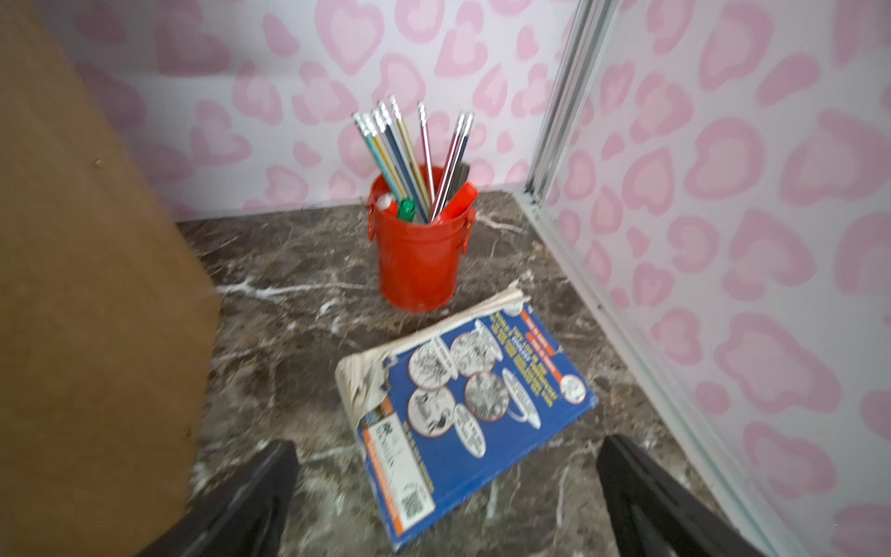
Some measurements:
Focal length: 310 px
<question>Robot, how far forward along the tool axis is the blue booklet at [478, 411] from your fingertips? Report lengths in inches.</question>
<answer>~5in</answer>
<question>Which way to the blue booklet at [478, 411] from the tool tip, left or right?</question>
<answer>Right</answer>
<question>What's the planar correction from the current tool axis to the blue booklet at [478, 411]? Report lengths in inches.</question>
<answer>Right by 1in, down by 5in</answer>
